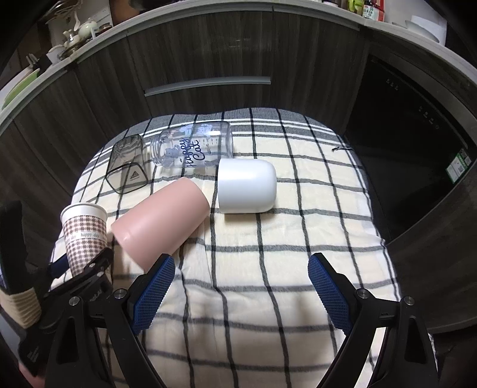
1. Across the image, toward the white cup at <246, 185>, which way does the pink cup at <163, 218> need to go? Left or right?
right
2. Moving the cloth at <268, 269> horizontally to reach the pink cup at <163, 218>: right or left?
left
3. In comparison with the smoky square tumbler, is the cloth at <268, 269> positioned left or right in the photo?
right
